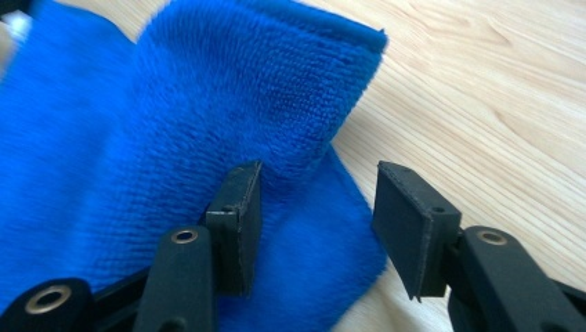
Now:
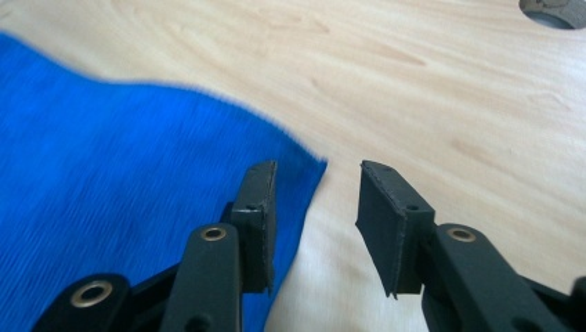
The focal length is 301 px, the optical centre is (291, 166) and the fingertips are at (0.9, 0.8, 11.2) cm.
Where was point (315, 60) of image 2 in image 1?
[497, 83]
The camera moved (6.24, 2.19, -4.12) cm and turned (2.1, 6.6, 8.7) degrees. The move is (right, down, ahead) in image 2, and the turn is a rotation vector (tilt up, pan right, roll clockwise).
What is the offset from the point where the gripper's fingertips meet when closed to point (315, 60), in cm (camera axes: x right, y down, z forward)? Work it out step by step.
In image 1: (497, 83)
Lens distortion: small
Without the rotation = (497, 83) rotated by (-2.1, -6.6, -8.7) degrees = (435, 74)
Parallax in x = 435 - 315 = 120 px
Pixels from centre = 435 - 291 = 144 px
Depth = (focal length * move right - pixels from centre * move ahead) / parallax = (301 * 6.24 - 144 * (-4.12)) / 120 = (1878.24 - (-593.28)) / 120 = 2471.52 / 120 = 20.6 cm
Right of the camera = (x - centre x) * depth / focal length = (315 - 291) * 20.6 / 301 = 1.6 cm
Down from the camera = (y - centre y) * depth / focal length = (60 - 166) * 20.6 / 301 = -7.3 cm
From the fingertips = (right, down, depth) - fingertips = (1.6, -7.3, 20.6) - (0.9, 0.8, 11.2) = (0.7, -8.1, 9.4) cm
If I closed now, would that point be between the fingertips? no
